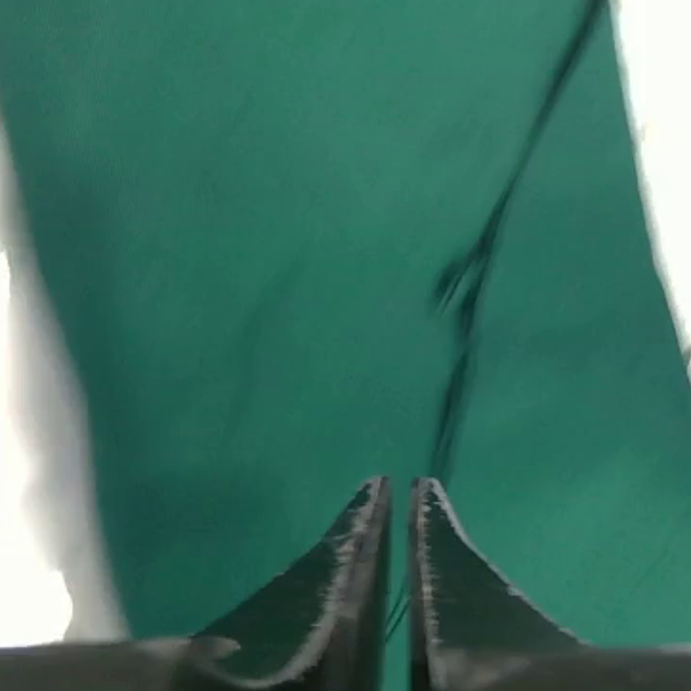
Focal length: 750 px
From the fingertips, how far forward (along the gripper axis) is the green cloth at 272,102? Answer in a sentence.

Only counting the approach direction, the green cloth at 272,102 is forward of the fingertip plane by 5.2 inches.

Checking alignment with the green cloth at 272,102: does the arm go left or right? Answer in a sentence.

Aligning the TCP with the green cloth at 272,102 requires a shift to the left.

